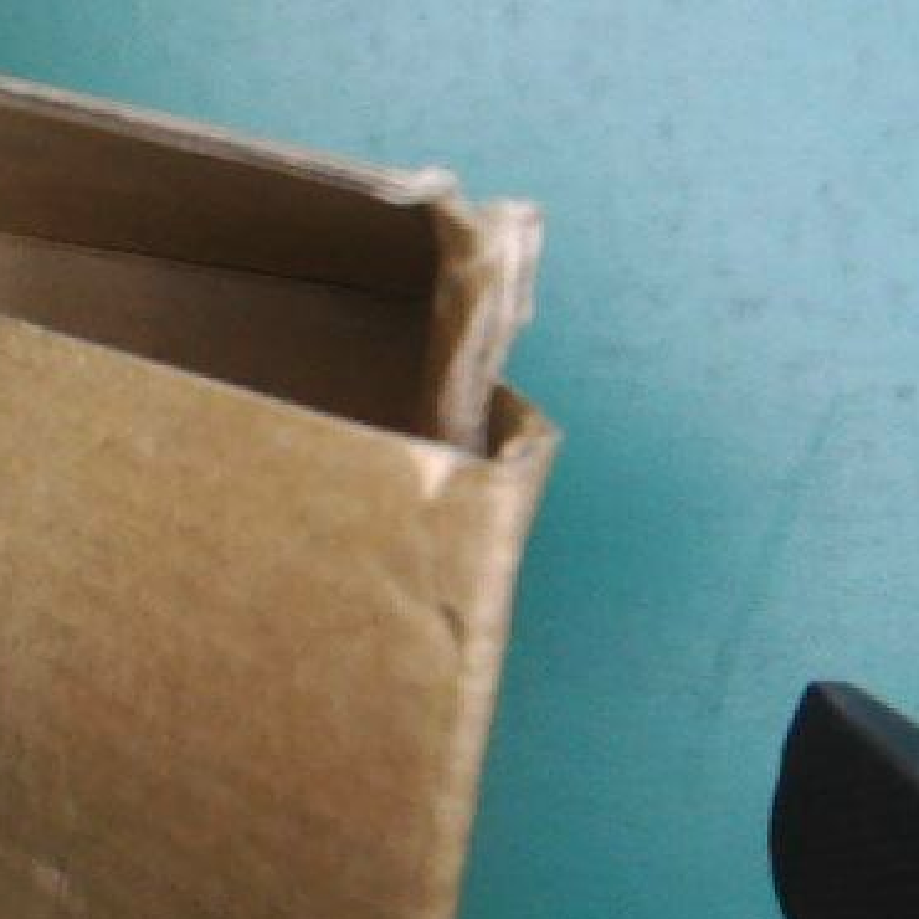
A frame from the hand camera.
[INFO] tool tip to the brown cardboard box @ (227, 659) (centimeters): 3.0
